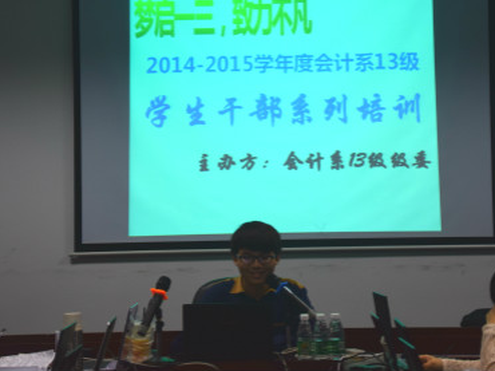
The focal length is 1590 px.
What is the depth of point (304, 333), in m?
6.011
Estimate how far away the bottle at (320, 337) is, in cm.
605.0
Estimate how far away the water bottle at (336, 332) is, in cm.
605.0
